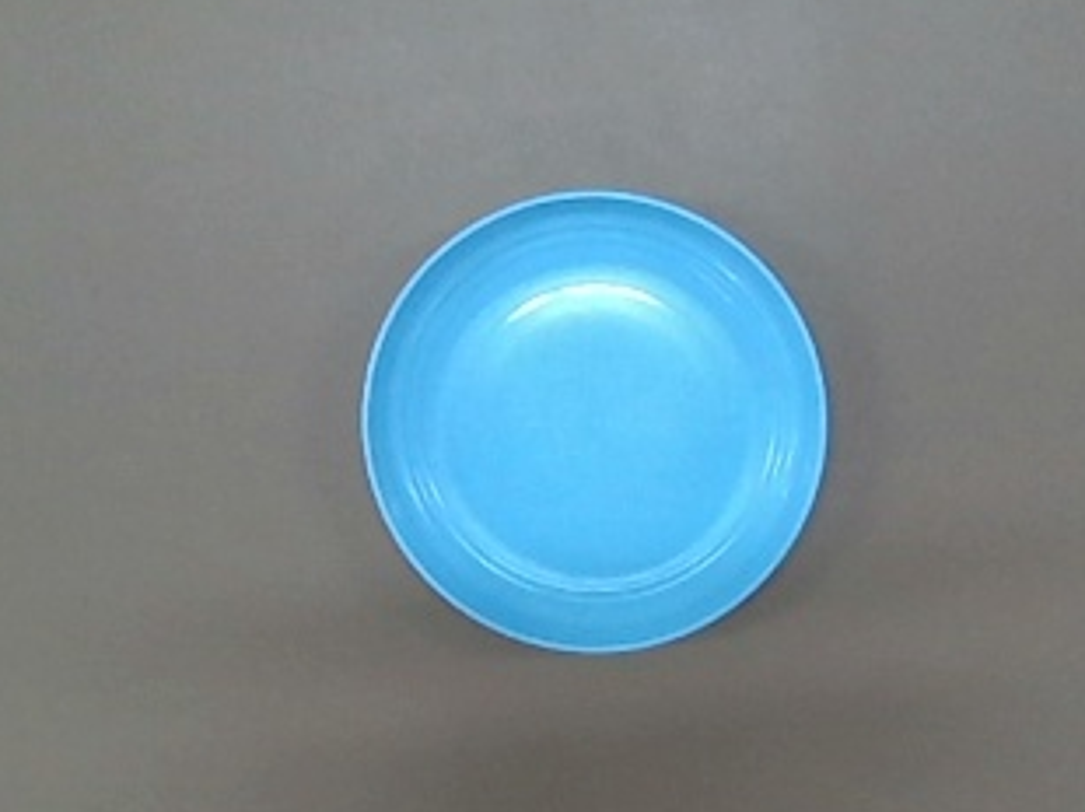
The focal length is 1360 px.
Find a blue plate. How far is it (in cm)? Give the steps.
Location: (596, 386)
Endpoints: (365, 421), (824, 421)
Size in pixels = 824 − 365 = 459 px
True size ≈ 19.5 cm
Distance = focal length × true size ÷ size in pixels = 1360 × 19.5 ÷ 459 = 57.8 cm
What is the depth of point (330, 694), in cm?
61.7
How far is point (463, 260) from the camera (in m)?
0.57
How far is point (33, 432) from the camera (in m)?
0.60
